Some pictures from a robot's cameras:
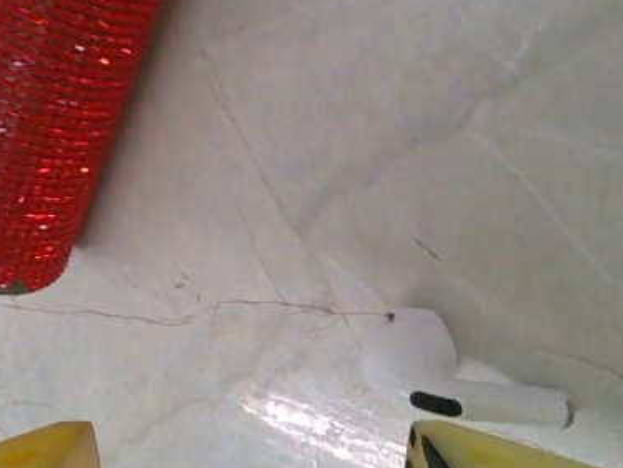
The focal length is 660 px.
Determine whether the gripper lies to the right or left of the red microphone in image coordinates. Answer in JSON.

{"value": "right"}

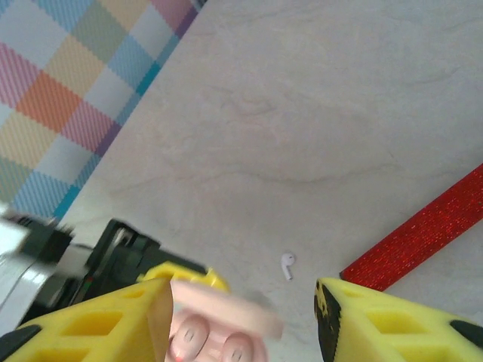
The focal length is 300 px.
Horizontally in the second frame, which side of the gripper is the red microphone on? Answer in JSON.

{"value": "right"}

